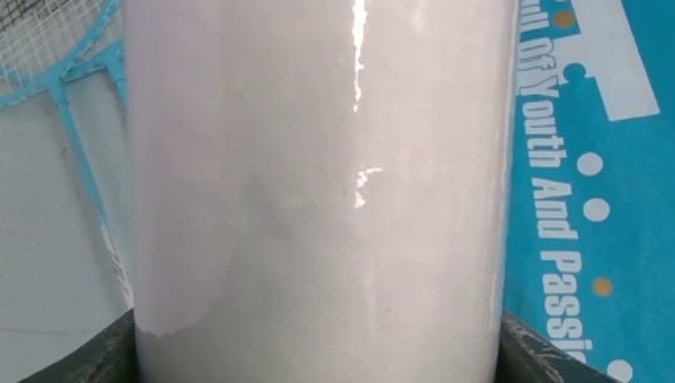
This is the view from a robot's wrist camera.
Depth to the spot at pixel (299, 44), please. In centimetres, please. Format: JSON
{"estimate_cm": 8.5}
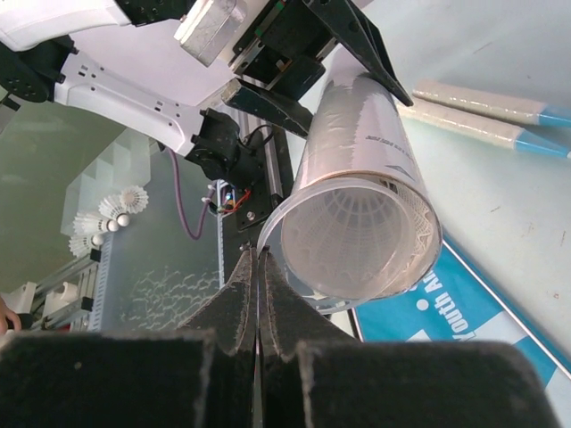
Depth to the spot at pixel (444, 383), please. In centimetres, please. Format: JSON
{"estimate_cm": 3.2}
